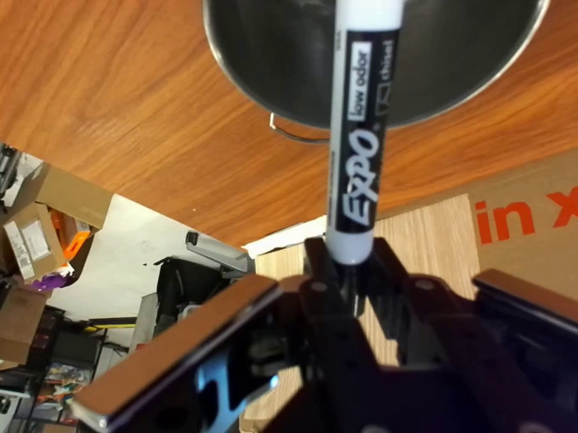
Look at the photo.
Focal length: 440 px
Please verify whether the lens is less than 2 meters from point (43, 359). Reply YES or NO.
NO.
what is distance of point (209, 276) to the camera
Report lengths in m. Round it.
Approximately 2.3 meters.
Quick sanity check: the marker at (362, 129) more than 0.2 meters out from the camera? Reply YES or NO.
NO.
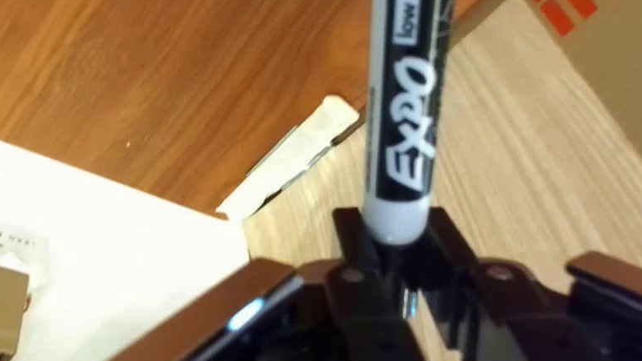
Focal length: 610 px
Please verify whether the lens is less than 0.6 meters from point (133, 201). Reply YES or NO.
NO.
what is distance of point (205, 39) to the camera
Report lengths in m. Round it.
Approximately 0.3 meters.
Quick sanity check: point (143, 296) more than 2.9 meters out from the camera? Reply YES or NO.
NO.
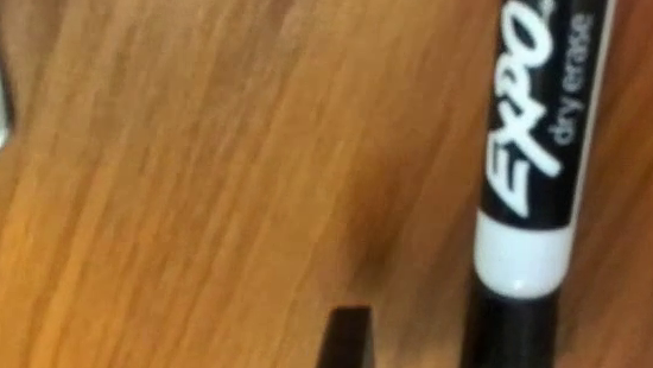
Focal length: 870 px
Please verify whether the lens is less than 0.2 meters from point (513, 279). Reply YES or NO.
YES.
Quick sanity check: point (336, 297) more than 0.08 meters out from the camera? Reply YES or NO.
YES.
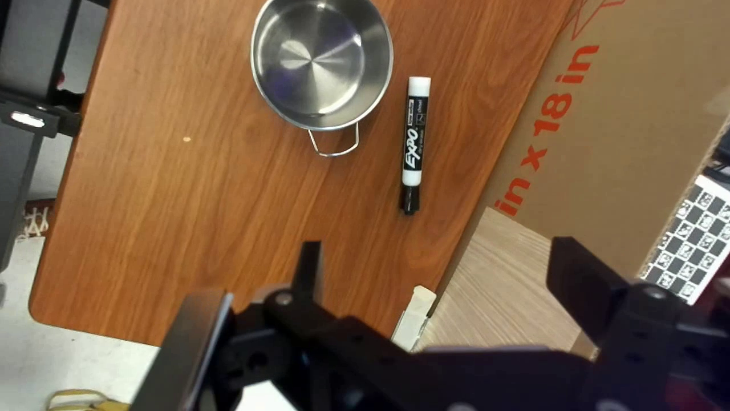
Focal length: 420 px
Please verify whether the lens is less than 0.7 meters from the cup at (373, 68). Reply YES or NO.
YES.
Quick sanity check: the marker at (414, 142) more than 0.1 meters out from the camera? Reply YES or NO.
YES.
